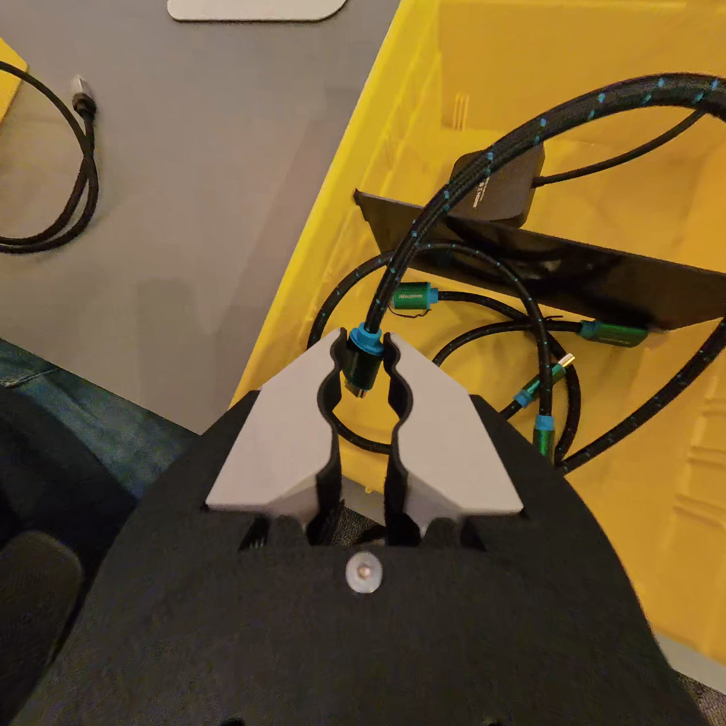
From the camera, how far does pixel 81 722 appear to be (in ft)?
0.118

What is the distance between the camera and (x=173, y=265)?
0.965ft

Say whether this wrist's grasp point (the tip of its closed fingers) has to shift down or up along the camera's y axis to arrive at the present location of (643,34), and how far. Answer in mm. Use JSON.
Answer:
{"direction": "up", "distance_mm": 164}

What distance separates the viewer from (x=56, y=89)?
37.7cm

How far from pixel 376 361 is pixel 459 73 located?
0.227m

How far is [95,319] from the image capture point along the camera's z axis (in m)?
0.303

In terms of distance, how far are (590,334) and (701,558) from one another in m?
0.116

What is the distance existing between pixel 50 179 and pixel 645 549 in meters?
0.615

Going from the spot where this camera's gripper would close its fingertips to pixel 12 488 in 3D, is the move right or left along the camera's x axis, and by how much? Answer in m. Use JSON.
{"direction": "left", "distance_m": 0.304}

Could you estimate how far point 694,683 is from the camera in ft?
1.960

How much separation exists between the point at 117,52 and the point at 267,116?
245mm

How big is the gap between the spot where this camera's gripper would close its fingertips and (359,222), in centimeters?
7.7

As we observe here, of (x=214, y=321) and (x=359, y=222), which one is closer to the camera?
(x=359, y=222)

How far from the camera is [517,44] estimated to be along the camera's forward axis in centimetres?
19.0

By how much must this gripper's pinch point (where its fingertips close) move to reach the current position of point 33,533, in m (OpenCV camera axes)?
(-0.226, 0.131, 0.055)

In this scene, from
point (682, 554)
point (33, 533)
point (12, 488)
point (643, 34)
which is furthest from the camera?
point (12, 488)

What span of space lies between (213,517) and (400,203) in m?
0.160

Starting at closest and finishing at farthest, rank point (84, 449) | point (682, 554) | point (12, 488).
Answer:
1. point (682, 554)
2. point (12, 488)
3. point (84, 449)

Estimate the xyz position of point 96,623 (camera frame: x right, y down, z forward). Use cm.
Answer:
(-4.1, 4.0, 4.7)

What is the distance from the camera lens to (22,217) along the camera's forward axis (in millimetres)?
350

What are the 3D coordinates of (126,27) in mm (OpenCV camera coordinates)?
(-286, -407, 369)

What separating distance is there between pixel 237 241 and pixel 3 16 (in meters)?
0.561

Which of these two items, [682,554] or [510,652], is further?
[682,554]

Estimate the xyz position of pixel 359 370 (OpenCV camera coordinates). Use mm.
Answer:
(-1, 3, 139)

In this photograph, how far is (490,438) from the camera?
3.12 inches

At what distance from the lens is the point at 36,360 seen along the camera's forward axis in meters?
0.363

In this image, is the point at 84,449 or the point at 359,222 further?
the point at 84,449
